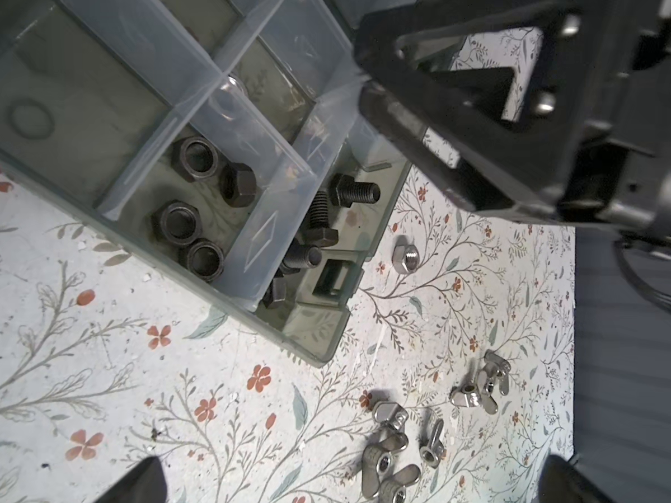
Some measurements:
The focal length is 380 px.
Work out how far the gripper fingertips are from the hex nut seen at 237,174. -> Roughly 6.2 inches.
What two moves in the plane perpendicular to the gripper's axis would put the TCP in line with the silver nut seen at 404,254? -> 2.0 inches to the right, 2.3 inches down.
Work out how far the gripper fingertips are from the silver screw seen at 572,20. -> Roughly 5.5 inches.
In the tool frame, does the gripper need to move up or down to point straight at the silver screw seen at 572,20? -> Up.
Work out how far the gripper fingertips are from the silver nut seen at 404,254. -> Roughly 10.0 inches.
